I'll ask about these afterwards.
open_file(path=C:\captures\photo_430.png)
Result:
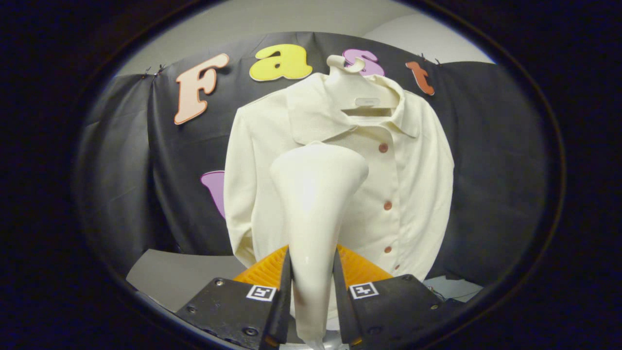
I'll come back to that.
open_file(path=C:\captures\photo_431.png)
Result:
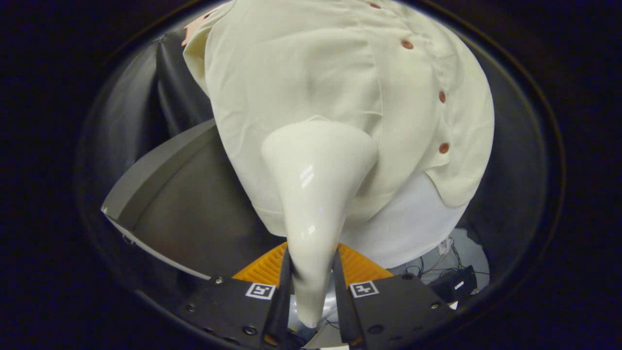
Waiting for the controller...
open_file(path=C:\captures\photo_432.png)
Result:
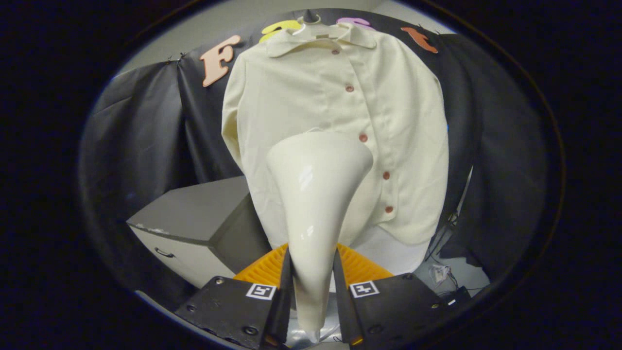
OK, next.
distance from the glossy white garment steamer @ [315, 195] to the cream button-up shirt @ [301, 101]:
17.2 centimeters.
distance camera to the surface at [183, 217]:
22.8 centimeters.
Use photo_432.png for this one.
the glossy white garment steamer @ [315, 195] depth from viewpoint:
12.5 centimeters.
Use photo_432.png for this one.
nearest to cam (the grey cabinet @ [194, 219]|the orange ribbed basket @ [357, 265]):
The orange ribbed basket.
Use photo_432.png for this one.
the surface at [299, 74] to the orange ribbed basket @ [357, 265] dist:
28.2 centimeters.
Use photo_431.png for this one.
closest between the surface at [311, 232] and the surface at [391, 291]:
The surface at [391, 291].
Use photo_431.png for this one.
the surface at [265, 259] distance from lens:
10.4 centimeters.
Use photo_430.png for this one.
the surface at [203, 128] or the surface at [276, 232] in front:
The surface at [276, 232].
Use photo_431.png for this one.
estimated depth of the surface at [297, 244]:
11.4 centimeters.
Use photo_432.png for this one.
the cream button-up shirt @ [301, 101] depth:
20.9 centimeters.
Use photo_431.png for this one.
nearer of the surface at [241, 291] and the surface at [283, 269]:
The surface at [241, 291].
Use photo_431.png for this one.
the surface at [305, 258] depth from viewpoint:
10.9 centimeters.
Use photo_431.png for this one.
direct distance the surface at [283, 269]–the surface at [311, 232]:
3.9 centimeters.
